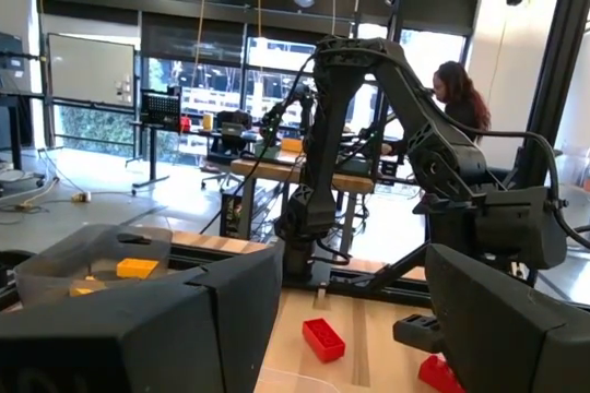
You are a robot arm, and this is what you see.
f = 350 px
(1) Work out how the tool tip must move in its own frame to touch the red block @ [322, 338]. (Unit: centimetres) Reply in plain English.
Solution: 0.8 cm to the left, 28.2 cm down and 28.5 cm forward in the gripper frame.
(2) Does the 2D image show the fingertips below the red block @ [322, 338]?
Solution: No.
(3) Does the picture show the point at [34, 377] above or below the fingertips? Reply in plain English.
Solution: In the picture, the point at [34, 377] is below the fingertips.
